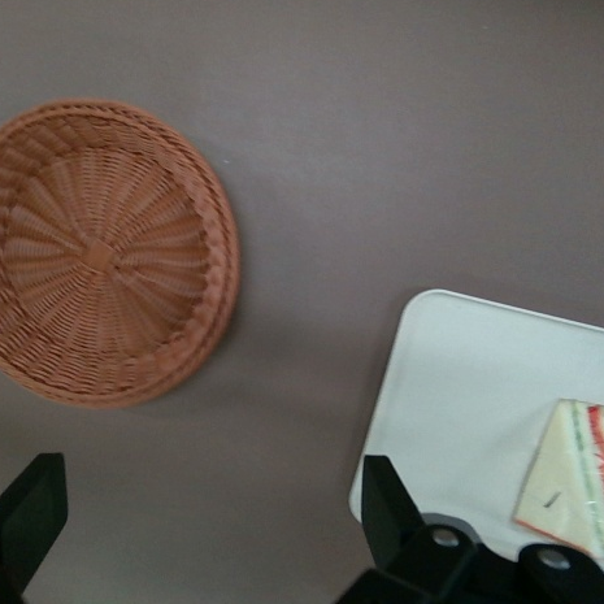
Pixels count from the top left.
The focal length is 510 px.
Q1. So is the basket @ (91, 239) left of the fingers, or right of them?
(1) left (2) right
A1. (1) left

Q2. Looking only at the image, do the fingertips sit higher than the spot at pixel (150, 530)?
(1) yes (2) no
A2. (1) yes

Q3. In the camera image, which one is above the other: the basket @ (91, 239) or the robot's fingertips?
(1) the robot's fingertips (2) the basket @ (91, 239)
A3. (2) the basket @ (91, 239)

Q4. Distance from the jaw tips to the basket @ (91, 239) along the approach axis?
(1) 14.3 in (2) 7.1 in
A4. (1) 14.3 in

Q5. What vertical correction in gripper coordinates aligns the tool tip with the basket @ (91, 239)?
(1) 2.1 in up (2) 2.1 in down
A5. (1) 2.1 in up

